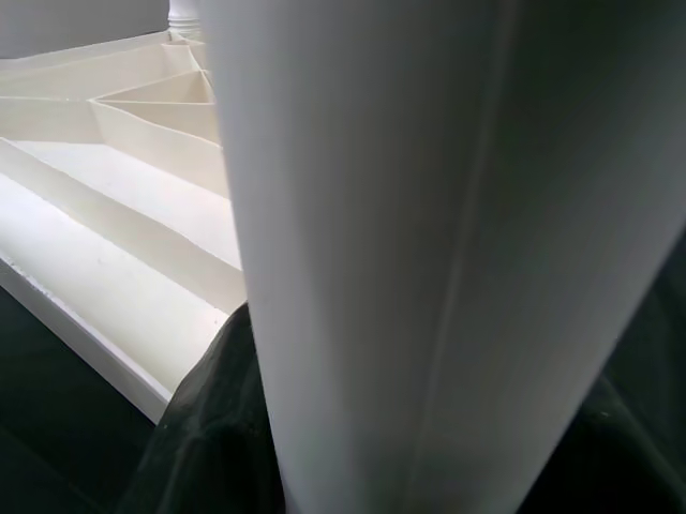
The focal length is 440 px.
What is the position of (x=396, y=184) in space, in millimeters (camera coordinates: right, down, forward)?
(6, -8, 50)

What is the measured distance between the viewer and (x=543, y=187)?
0.047m

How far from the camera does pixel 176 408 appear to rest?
0.202ft

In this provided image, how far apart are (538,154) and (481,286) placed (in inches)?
0.67

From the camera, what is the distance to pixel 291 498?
2.57 inches

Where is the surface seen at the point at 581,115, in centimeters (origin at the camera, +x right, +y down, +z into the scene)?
(2.4, -1.4, 4.3)

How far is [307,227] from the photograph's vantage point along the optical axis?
5.6 centimetres

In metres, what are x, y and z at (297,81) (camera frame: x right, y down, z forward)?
(-0.005, -0.019, 0.047)

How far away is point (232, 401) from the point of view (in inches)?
2.33

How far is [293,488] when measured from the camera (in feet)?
0.212

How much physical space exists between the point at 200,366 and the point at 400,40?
5.5 centimetres

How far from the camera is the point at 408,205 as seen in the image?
0.051 meters

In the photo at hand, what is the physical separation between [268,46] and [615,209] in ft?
0.141

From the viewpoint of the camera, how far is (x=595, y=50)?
1.57 inches

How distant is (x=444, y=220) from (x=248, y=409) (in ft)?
0.120

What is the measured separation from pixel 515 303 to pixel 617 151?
0.021m

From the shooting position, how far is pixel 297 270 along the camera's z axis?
0.198 ft
